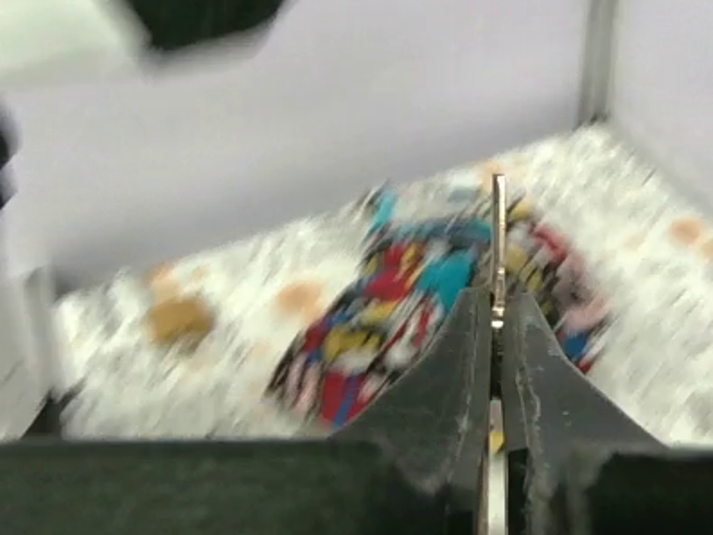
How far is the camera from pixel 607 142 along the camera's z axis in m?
1.00

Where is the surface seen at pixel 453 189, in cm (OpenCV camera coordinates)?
(12.2, -9.7, 96.0)

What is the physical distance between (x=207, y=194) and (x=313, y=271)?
0.544 feet

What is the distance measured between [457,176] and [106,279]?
1.374ft

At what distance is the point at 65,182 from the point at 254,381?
300 millimetres

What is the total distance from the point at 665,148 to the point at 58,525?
3.369ft

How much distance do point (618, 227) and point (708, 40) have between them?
0.787 feet

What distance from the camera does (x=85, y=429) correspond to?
0.77m

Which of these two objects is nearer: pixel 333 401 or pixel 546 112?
pixel 333 401

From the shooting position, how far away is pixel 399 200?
935 millimetres

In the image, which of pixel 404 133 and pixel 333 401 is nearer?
pixel 333 401

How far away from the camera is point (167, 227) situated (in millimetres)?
958

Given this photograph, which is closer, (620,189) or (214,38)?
(214,38)

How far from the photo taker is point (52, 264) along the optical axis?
3.065 ft

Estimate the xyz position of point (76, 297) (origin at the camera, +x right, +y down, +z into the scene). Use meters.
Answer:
(-0.290, 0.029, 0.896)

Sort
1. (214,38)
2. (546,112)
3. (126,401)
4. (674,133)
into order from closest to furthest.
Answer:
(214,38), (126,401), (674,133), (546,112)

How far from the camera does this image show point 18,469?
37 mm

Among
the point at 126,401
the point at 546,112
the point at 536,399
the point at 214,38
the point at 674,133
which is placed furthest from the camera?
the point at 546,112

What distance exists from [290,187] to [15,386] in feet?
1.50

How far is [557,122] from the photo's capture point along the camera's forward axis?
3.540 ft

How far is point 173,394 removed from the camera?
2.576ft

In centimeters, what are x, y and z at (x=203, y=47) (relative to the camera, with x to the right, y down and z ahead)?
(-5.2, -7.7, 27.9)

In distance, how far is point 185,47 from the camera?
0.920ft
